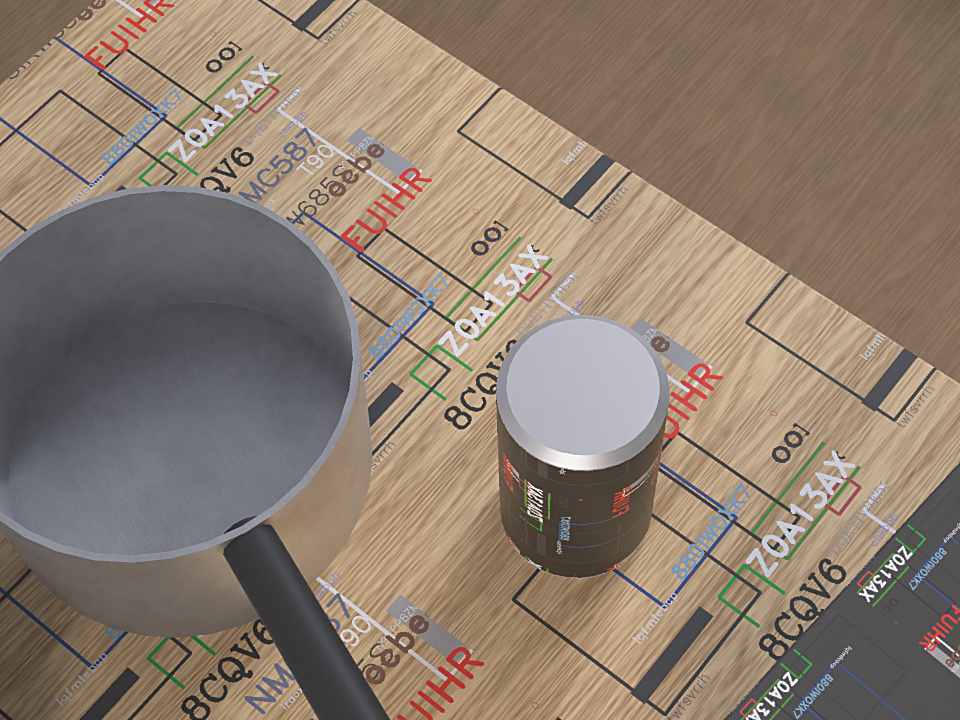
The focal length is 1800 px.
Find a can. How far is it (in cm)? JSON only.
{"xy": [579, 443], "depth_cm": 67.0}
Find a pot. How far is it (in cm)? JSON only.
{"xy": [185, 423], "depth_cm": 80.9}
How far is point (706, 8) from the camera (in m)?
2.054
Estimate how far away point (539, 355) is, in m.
0.687
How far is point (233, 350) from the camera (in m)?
0.825
